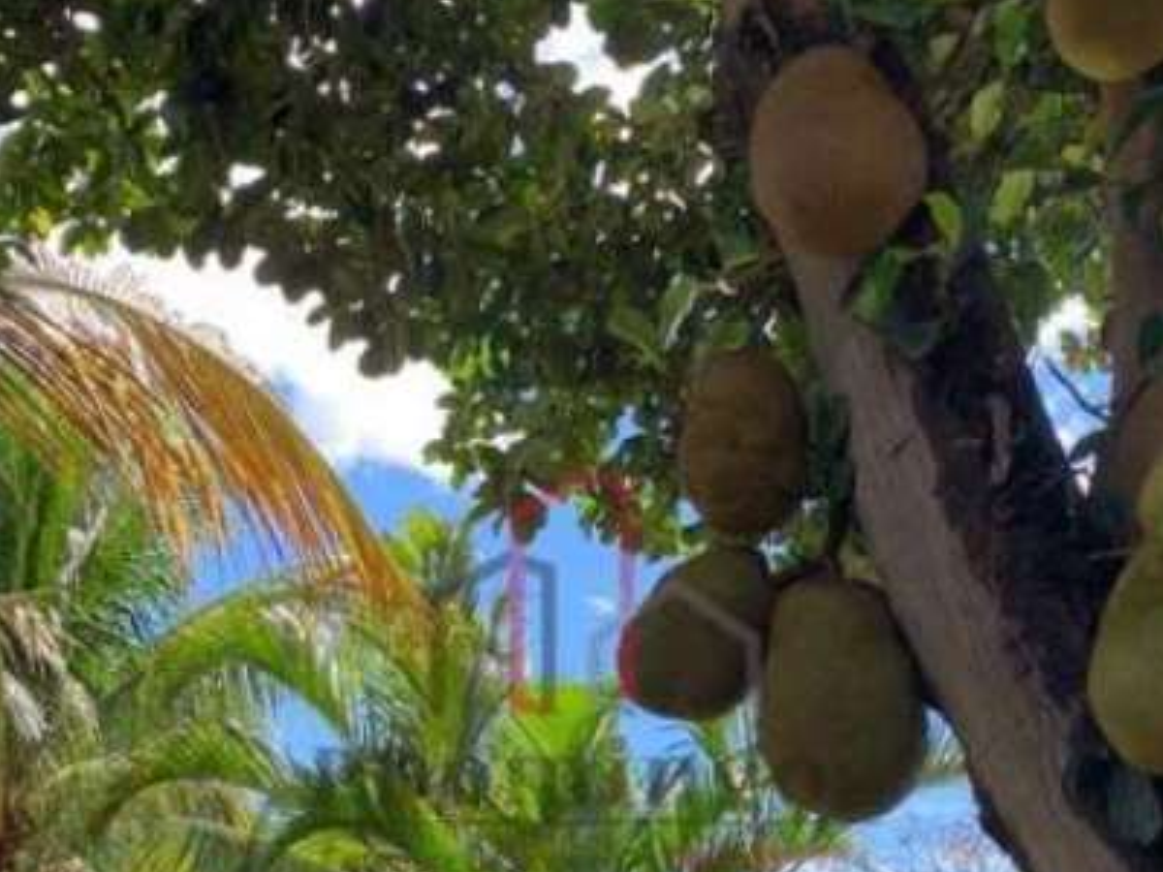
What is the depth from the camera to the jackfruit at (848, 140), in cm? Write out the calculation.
Edges: (836, 46), (836, 260)
Physical span parallel to the image plane ≈ 17.7 cm
Apparent span = 260 - 46 = 214 px
Focal length ≈ 1990 px
Distance from the camera = focal length · physical span / apparent span = 1990 · 17.7 / 214 = 164.6 cm
